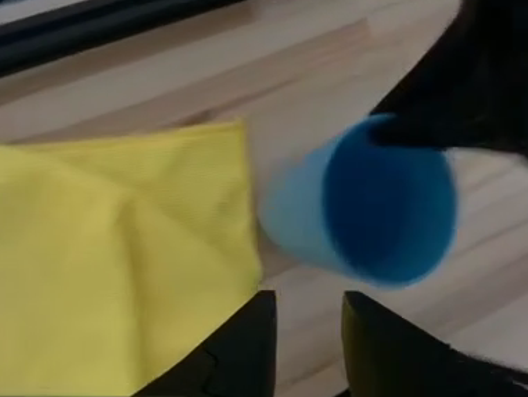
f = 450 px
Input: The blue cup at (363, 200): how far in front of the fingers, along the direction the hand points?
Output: 13.8 cm
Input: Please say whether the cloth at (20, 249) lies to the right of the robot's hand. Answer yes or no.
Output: no
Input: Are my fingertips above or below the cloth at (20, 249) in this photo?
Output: below
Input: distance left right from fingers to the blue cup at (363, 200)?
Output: 3.9 cm to the right
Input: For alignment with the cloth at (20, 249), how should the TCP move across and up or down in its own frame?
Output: 15.4 cm to the left and 3.6 cm down
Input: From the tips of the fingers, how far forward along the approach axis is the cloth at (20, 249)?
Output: 13.9 cm
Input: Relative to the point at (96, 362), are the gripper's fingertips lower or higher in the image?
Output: higher
